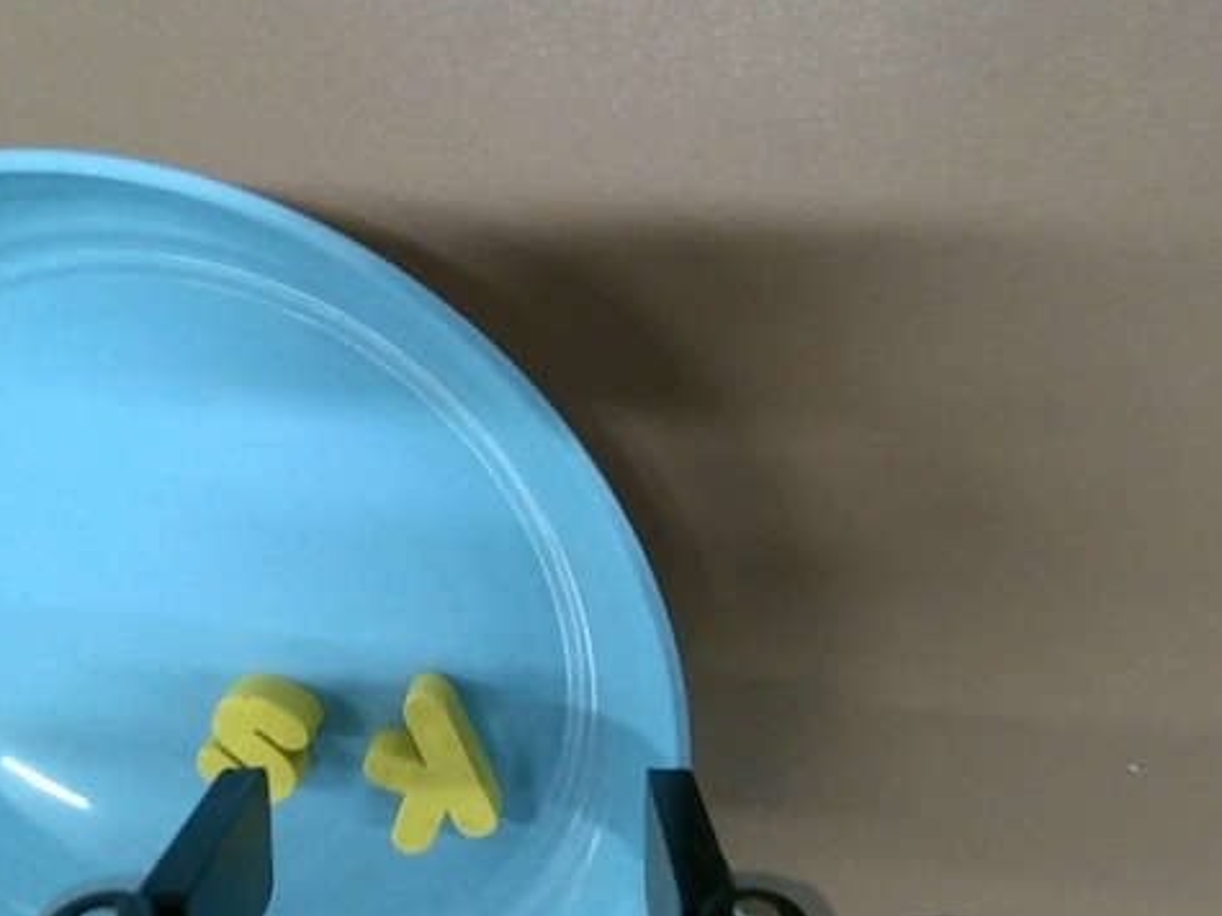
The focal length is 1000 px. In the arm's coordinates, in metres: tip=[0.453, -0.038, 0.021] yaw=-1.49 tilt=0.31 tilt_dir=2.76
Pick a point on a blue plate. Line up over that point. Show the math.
Blue plate: at (73, 441)
Going straight down, the gripper lands at: (476, 736)
Gap right in the image ≈ -0.073 m
Gap up in the image ≈ 0.053 m
Image right, in the arm's axes = (cos(yaw), sin(yaw)) = (cos(-1.49), sin(-1.49)) = (0.081, -0.997)
Image up, in the arm's axes = (-sin(yaw), cos(yaw)) = (0.997, 0.081)
Move = gap right × image right + gap up × image up = -0.073 × (0.081, -0.997) + 0.053 × (0.997, 0.081) = (0.047, 0.077) m
Goal = tip + move = (0.453, -0.038) + (0.047, 0.077) = (0.500, 0.039) m
Length of the move = √(0.047² + 0.077²) = 0.090 m
Lined up already (within 0.02 m)? 0.090 ≥ 0.02, so no
